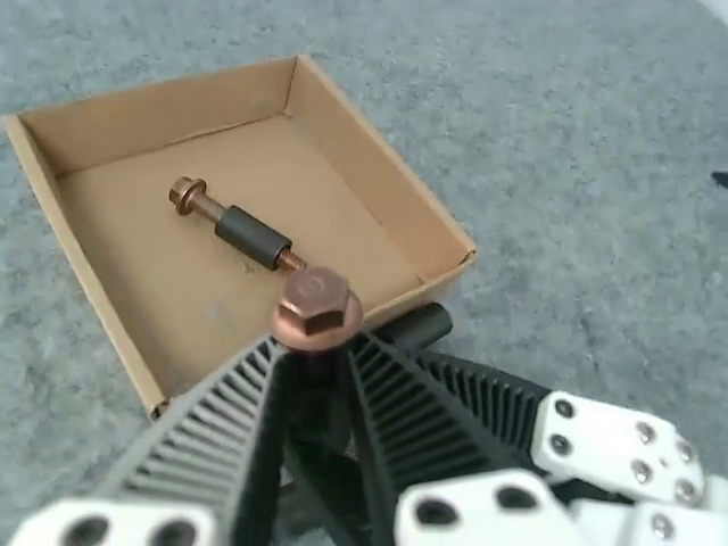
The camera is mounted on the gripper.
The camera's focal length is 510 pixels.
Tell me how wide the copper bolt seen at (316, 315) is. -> ~2.0 cm
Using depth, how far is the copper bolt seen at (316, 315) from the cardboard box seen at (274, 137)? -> ~19.3 cm
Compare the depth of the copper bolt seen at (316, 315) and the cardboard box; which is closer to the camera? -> The copper bolt
